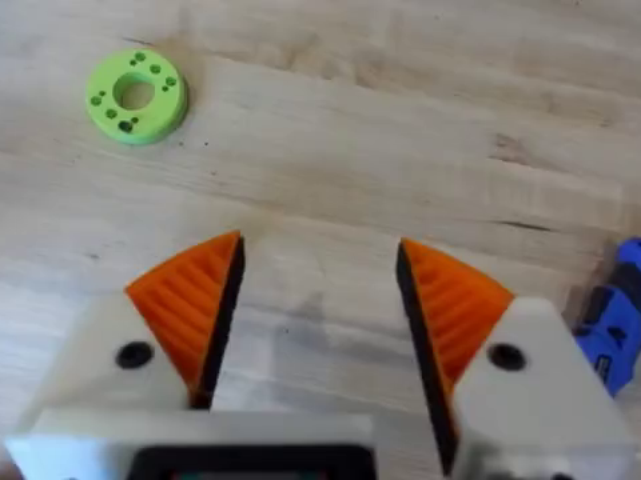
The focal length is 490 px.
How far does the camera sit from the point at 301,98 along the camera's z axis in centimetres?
46.6

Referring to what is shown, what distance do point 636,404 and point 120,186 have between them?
1.610 ft

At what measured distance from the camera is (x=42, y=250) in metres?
0.426

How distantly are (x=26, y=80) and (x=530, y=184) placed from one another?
0.486m

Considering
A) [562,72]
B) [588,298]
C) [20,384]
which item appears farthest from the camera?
[562,72]

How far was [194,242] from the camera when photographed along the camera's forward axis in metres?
0.434

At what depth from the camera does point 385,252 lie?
17.34 inches

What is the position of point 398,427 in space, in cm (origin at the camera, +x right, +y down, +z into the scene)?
(6.5, 15.7, 41.2)

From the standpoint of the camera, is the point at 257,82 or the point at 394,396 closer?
the point at 394,396

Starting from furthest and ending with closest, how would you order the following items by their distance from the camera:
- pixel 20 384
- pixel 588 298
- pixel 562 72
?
pixel 562 72, pixel 588 298, pixel 20 384

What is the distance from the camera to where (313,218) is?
17.45 inches

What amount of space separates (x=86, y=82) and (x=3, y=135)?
3.53 inches

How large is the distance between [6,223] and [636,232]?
1.874 feet

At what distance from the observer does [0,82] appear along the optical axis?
1.490 ft

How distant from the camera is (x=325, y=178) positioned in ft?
1.480

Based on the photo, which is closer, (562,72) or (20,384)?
(20,384)

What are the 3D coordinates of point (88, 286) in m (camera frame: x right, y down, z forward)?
(-0.202, 0.040, 0.422)

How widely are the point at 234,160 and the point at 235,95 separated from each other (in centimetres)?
6.6

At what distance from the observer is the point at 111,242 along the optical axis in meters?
0.430

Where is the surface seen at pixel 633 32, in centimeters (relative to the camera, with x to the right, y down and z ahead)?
(31.6, -21.0, 49.6)

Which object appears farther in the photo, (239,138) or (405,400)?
(239,138)

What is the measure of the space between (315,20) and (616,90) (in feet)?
0.995

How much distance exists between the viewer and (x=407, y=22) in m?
0.487
